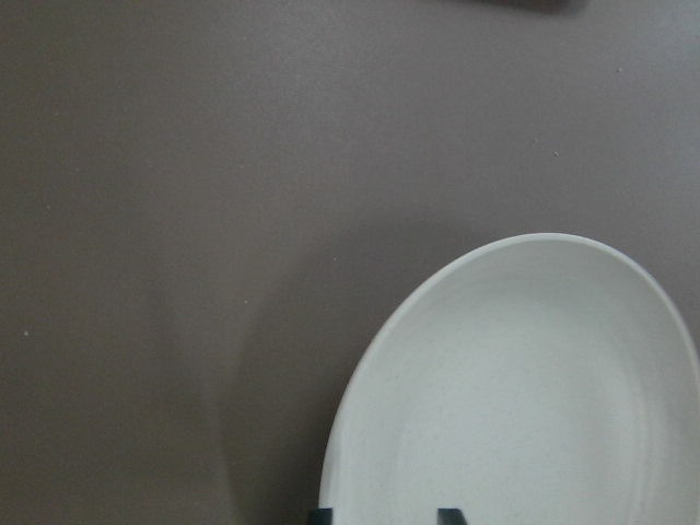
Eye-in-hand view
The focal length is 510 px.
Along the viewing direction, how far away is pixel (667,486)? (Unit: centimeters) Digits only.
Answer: 24.5
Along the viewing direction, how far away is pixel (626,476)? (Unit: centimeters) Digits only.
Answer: 24.7
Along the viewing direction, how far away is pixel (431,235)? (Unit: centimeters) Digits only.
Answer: 24.8
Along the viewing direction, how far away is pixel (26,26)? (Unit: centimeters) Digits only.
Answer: 20.3
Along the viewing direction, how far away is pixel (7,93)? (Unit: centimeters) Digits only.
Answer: 19.5
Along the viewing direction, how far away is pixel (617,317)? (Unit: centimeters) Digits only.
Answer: 24.9
